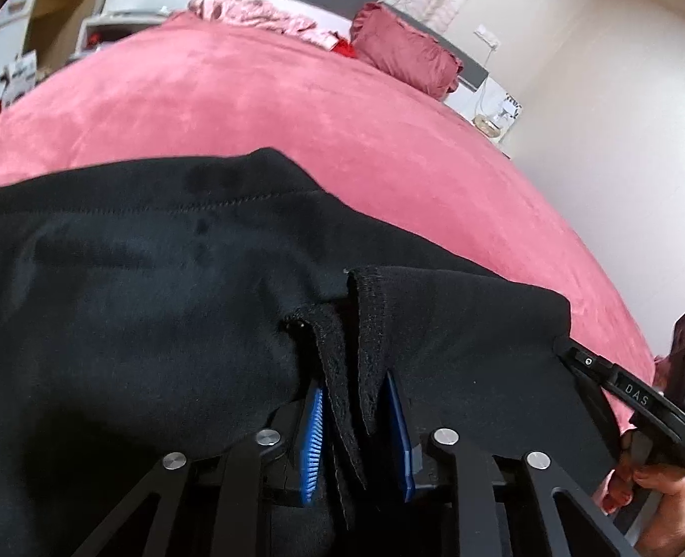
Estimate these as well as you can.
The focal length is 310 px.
Which one is less deep in the scene, the pink bed cover @ (254, 110) or the dark pink pillow @ (405, 55)?

pink bed cover

Along the viewing direction, how far away is the nightstand @ (495, 116), in mm? Digits only.

1807

what is distance of the spot at pixel (184, 85) to the camera
Answer in mm. Digits only.

256

The dark pink pillow @ (405, 55) is how far from the spot at pixel (513, 278), in mm? Digits only.

1666

Tell me if the spot at pixel (112, 209) is nearer to the camera than 200 mm.

yes

What is the depth value of the spot at pixel (579, 224), in mm? Digits only.

1538

